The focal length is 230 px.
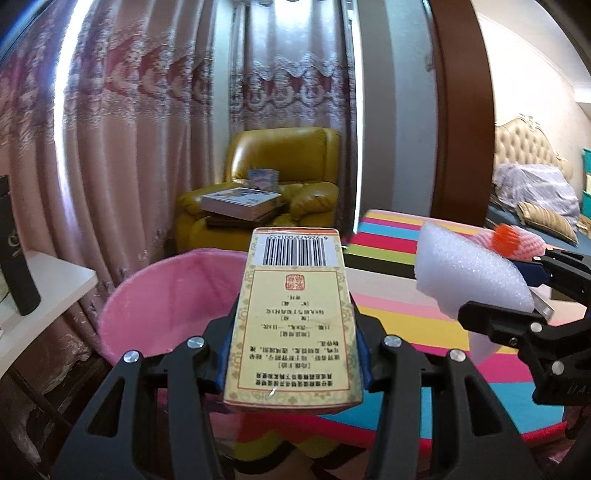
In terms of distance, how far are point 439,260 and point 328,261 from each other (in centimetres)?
6.3

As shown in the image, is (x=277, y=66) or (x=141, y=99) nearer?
(x=141, y=99)

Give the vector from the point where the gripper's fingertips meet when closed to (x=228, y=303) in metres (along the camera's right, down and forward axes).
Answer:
(-0.111, 0.067, 0.229)

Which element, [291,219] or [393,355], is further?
[291,219]

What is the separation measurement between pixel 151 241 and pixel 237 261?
42.18 inches

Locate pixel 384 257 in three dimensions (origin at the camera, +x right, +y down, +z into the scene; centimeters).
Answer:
(15.8, 2.6, 37.8)

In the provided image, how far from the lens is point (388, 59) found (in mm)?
1133

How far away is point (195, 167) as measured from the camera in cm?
141.0

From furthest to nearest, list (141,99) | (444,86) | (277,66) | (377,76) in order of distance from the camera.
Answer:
(277,66) > (377,76) > (141,99) > (444,86)

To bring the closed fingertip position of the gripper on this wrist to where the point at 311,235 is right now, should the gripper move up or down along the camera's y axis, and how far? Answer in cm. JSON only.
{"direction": "up", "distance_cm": 3.9}

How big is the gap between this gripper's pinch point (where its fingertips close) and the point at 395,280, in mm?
237

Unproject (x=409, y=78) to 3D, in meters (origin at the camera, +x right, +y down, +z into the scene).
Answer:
(0.653, -0.936, 0.920)

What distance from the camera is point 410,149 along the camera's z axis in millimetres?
1087

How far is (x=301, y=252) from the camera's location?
11.7 cm

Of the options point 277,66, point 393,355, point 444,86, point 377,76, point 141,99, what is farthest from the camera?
point 277,66

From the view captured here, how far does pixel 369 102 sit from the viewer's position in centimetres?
132.2

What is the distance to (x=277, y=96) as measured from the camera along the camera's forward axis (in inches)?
64.72

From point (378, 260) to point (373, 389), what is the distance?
1.080 feet

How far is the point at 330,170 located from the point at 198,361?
1.592m

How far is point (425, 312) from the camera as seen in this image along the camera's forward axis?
24.3 centimetres

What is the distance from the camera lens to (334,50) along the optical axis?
132.5cm

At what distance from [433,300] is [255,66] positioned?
6.951 ft

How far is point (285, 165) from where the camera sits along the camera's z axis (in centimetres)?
152.1

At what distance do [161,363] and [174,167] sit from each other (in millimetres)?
1455

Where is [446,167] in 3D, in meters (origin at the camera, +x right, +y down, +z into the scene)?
(0.562, -0.281, 0.677)

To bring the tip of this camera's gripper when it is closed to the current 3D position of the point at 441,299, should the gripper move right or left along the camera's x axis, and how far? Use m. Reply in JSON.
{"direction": "right", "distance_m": 0.083}
